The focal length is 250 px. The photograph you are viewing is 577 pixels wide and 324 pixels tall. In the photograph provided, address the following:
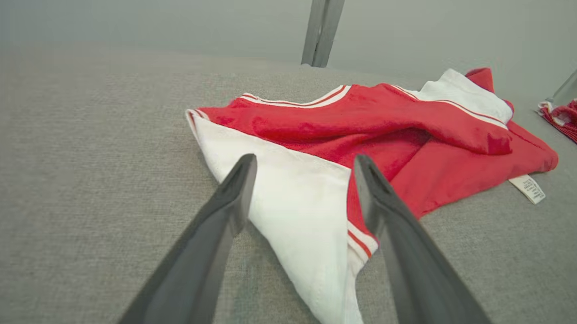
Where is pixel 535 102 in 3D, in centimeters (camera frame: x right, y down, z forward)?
(48.3, -11.5, 42.9)

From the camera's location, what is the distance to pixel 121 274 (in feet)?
0.448

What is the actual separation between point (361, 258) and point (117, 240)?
0.147 metres

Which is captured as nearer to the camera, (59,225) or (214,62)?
(59,225)

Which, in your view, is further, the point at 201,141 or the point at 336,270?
the point at 201,141

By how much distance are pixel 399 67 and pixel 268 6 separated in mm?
414

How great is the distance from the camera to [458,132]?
0.232m

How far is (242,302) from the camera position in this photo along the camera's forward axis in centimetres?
13.6

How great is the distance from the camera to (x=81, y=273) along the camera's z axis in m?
0.133

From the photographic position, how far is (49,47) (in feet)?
0.984

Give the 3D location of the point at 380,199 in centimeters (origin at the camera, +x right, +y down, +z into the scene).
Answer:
(3.1, 1.2, 8.0)

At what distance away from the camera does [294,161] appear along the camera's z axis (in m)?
0.178

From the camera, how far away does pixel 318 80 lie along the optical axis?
326mm

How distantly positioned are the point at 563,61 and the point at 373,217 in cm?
117.3

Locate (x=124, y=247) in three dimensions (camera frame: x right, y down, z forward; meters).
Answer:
(-0.096, 0.050, 0.145)

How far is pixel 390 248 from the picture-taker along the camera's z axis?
0.072m

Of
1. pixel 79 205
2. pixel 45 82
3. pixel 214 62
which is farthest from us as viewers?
pixel 214 62

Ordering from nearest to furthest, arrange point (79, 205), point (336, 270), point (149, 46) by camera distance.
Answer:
point (336, 270)
point (79, 205)
point (149, 46)

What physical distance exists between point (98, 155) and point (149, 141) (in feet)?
0.120

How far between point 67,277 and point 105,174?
0.070m

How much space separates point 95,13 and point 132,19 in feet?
0.251

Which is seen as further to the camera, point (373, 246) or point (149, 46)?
point (149, 46)

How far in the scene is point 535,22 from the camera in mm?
623
